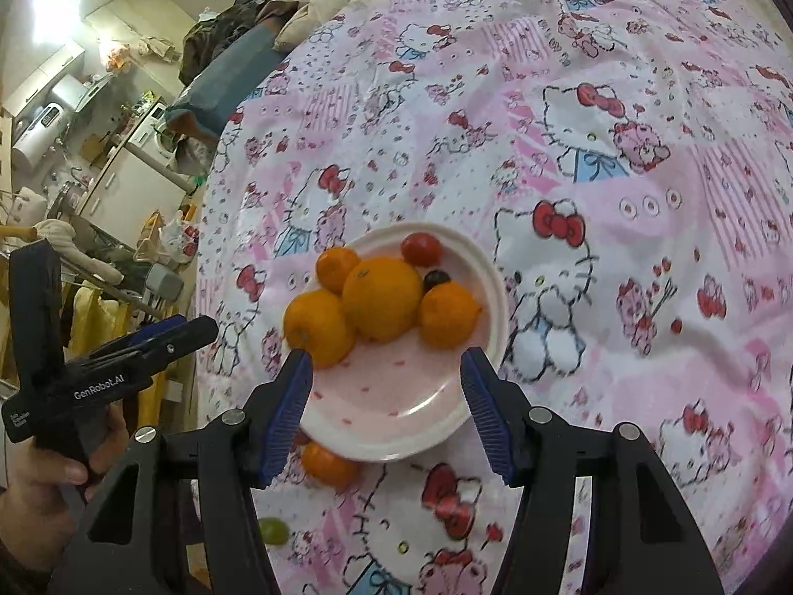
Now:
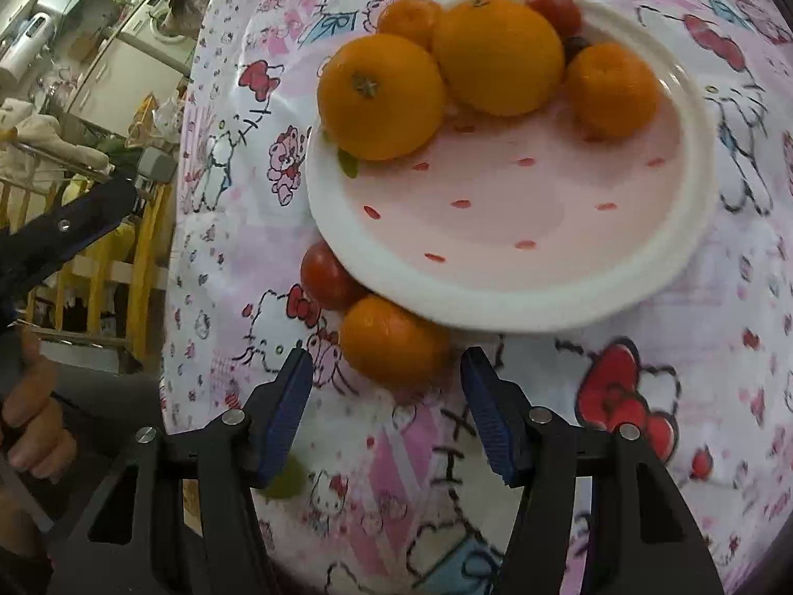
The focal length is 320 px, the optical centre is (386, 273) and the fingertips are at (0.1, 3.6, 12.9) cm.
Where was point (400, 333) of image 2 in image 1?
[327, 460]
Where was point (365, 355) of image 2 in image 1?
[313, 470]
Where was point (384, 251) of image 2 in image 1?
[321, 419]
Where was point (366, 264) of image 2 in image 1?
[311, 427]
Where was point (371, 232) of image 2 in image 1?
[316, 407]
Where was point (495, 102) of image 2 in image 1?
[377, 333]
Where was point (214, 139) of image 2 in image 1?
[224, 325]
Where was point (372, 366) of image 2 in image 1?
[318, 475]
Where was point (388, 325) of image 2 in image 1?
[322, 456]
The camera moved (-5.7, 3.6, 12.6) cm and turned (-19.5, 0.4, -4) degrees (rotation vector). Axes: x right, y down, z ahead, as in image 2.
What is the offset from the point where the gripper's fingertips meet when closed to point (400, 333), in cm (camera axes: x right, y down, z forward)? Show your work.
In image 1: (327, 460)
Lens distortion: too large to triangulate
Depth ≈ 11.2 cm
Right of the camera = (x − centre x) × depth ÷ focal length = (400 − 386) × 11.2 ÷ 320 = 0.5 cm
Down from the camera = (y − centre y) × depth ÷ focal length = (333 − 273) × 11.2 ÷ 320 = 2.1 cm
Offset = (right, down, depth) − fingertips = (0.5, 2.1, 11.2) − (0.1, 3.6, 12.9) = (0.4, -1.5, -1.7) cm
If I closed now, would that point be between the fingertips? no
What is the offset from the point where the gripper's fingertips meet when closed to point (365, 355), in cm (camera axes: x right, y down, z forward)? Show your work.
In image 1: (313, 470)
Lens distortion: too large to triangulate
Depth ≈ 11.4 cm
Right of the camera = (x − centre x) × depth ÷ focal length = (365 − 386) × 11.4 ÷ 320 = -0.7 cm
Down from the camera = (y − centre y) × depth ÷ focal length = (355 − 273) × 11.4 ÷ 320 = 2.9 cm
Offset = (right, down, depth) − fingertips = (-0.7, 2.9, 11.4) − (0.1, 3.6, 12.9) = (-0.8, -0.7, -1.5) cm
If I closed now, would that point be between the fingertips? maybe
